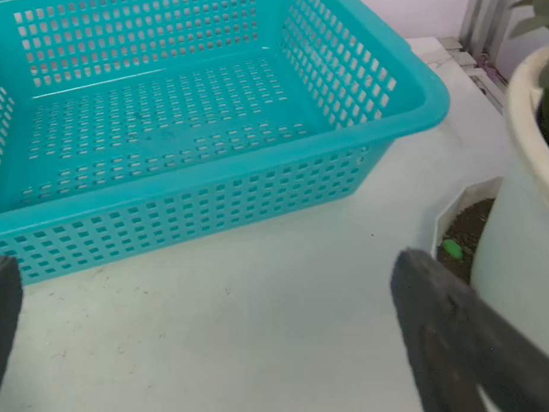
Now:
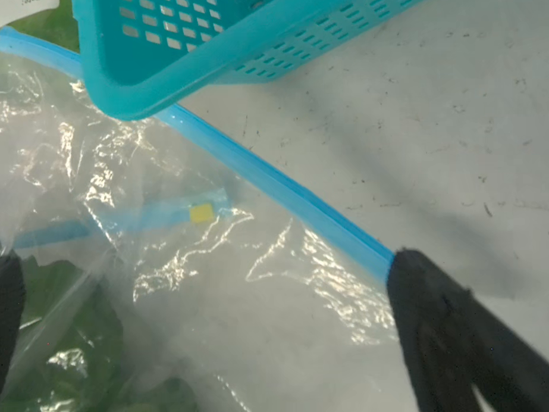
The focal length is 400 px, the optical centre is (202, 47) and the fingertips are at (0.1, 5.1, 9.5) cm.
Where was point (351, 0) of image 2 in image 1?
[64, 223]
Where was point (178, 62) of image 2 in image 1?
out of view
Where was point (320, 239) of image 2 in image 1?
out of view
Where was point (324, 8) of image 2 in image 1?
[44, 222]
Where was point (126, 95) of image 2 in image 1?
out of view
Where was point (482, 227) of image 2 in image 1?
out of view
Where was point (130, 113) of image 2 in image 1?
out of view
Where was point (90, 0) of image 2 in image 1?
out of view
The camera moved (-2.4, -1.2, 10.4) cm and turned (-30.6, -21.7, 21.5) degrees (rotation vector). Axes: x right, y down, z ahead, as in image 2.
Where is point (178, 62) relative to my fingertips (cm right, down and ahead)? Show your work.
Match in image 1: out of view, so can't triangulate
Depth ≈ 15.6 cm
Right of the camera = (x - centre x) · depth / focal length = (178 - 202) · 15.6 / 400 = -0.9 cm
Down from the camera = (y - centre y) · depth / focal length = (62 - 47) · 15.6 / 400 = 0.6 cm
Offset = (right, down, depth) - fingertips = (-0.9, 0.6, 15.6) - (0.1, 5.1, 9.5) = (-1.0, -4.5, 6.1) cm
Would closing now pinch that exact spot? no
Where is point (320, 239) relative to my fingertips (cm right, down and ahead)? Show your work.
Match in image 1: out of view, so can't triangulate
Depth ≈ 19.8 cm
Right of the camera ≈ 5.9 cm
Down from the camera ≈ 8.9 cm
Offset = (right, down, depth) - fingertips = (5.9, 8.9, 19.8) - (0.1, 5.1, 9.5) = (5.8, 3.8, 10.3) cm
Would closing now pinch that exact spot? no
